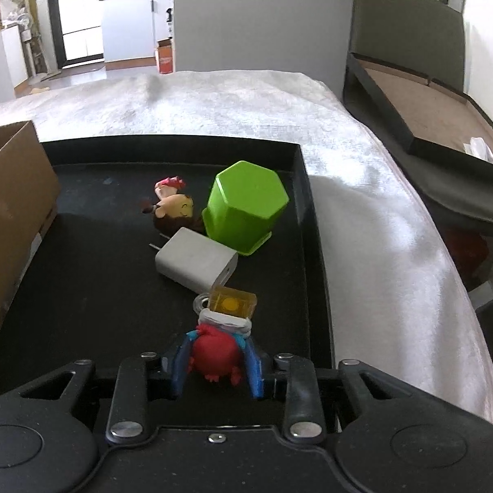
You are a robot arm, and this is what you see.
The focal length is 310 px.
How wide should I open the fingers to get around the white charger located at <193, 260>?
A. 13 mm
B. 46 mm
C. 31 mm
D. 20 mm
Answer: B
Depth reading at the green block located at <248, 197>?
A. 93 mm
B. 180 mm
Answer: B
